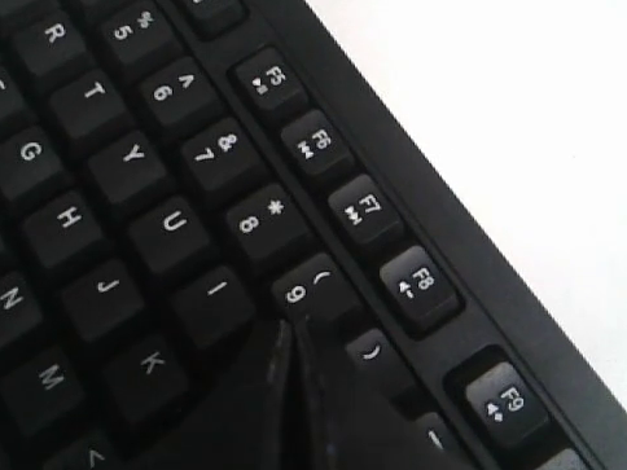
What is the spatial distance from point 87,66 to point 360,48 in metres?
0.070

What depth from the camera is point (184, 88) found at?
0.479 feet

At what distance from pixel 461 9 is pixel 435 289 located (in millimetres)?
84

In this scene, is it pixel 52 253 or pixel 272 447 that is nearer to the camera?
pixel 272 447

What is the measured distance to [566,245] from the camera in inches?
6.35

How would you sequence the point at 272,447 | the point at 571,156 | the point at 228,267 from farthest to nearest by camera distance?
the point at 571,156
the point at 228,267
the point at 272,447

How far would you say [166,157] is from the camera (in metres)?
0.144

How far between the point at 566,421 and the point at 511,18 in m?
0.105

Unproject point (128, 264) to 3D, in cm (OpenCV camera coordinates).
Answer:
(-4.0, 0.7, 13.8)

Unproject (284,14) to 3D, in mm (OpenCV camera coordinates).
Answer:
(-7, -53, 154)

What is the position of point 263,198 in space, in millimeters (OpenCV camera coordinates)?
(-11, -8, 139)

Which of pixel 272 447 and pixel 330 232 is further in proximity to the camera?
pixel 330 232

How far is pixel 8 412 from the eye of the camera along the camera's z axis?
0.426 feet

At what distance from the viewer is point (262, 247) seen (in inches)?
5.35

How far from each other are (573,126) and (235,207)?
0.093 m

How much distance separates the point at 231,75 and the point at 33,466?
94 mm

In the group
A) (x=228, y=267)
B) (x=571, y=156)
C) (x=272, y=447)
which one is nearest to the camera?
(x=272, y=447)

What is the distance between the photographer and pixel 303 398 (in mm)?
93

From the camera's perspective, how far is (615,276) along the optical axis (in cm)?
16.0

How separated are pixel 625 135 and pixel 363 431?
0.129 metres

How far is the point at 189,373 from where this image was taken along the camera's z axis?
132mm

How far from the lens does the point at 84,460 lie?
12.7 cm

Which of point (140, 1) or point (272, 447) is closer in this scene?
point (272, 447)
